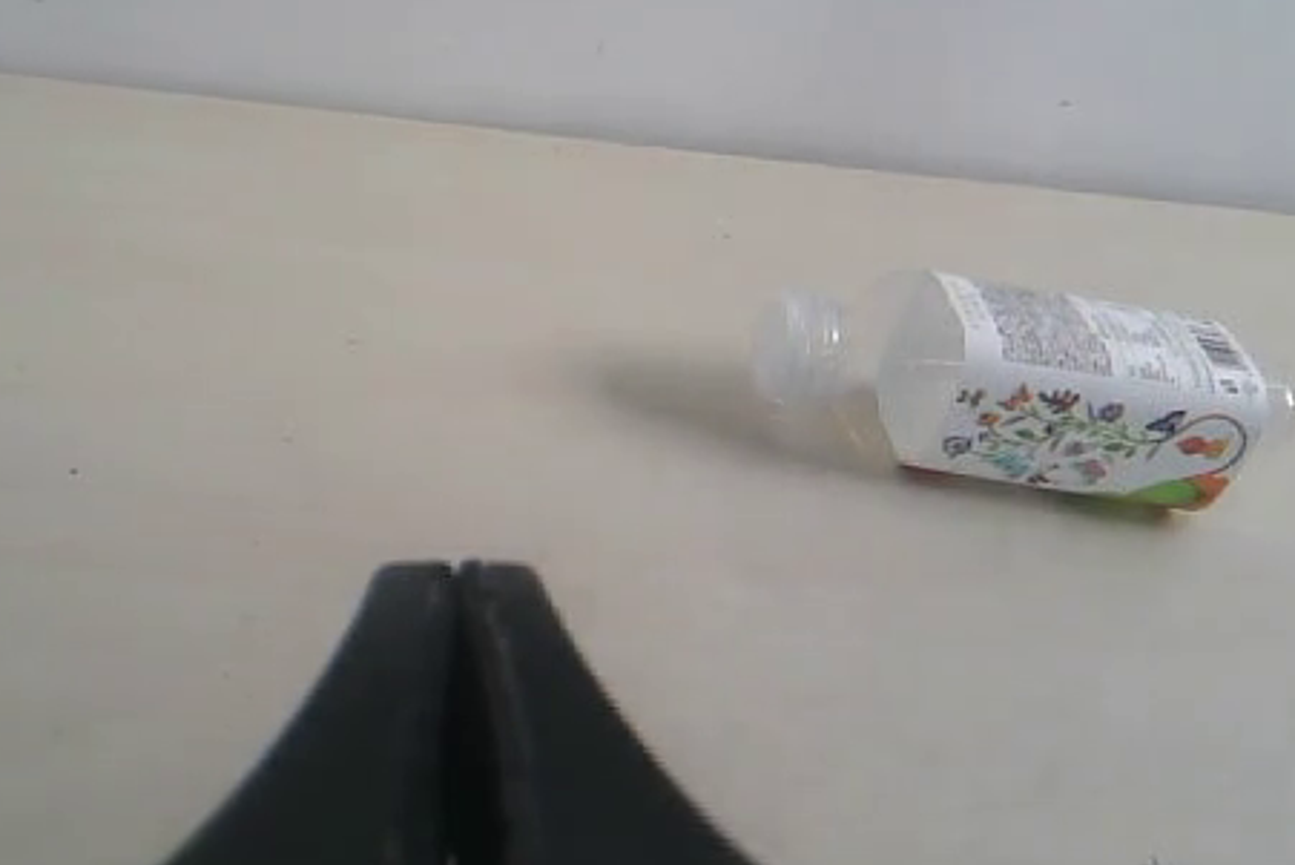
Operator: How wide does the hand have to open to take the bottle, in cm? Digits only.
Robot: 6.8
